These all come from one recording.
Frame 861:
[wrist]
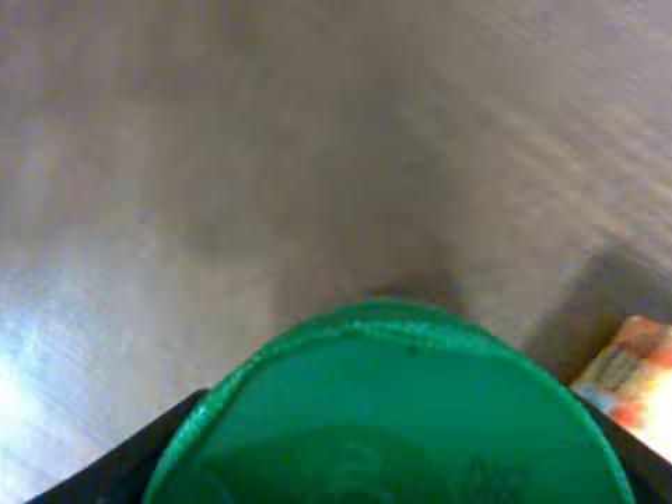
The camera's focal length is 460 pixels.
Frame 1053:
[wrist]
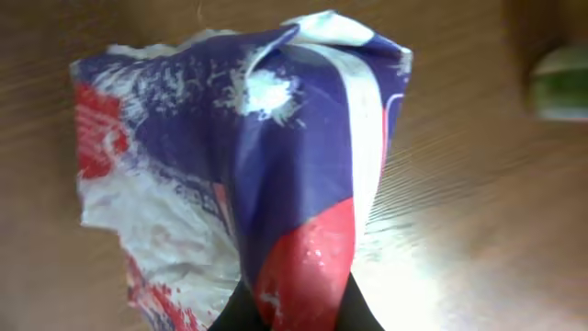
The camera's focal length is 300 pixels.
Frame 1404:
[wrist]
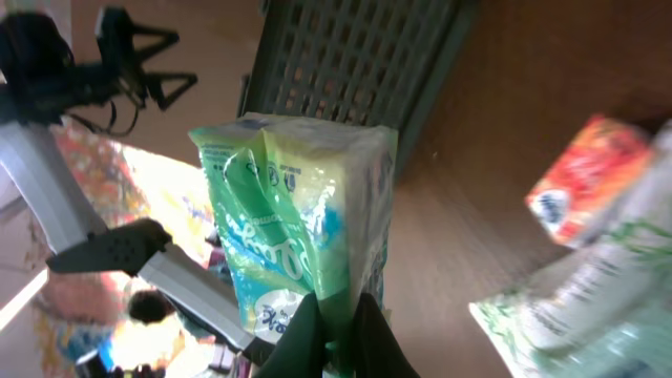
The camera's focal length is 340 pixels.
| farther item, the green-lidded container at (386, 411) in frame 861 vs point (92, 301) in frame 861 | Point (92, 301) in frame 861. |
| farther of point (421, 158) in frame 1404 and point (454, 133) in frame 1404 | Point (421, 158) in frame 1404. |
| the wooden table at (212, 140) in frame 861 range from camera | 15 centimetres. |
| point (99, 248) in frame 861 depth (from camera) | 15 centimetres. |
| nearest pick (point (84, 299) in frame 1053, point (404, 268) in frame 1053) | Point (84, 299) in frame 1053. |
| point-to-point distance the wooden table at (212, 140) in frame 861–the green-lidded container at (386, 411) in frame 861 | 11 centimetres. |
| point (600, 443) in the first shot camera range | 6 centimetres. |
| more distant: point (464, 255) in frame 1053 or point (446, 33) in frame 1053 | Point (464, 255) in frame 1053. |
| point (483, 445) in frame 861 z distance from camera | 6 centimetres. |
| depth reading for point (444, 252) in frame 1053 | 29 centimetres. |
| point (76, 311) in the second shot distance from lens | 20 centimetres. |
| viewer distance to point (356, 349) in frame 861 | 6 centimetres. |
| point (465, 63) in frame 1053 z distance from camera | 25 centimetres. |
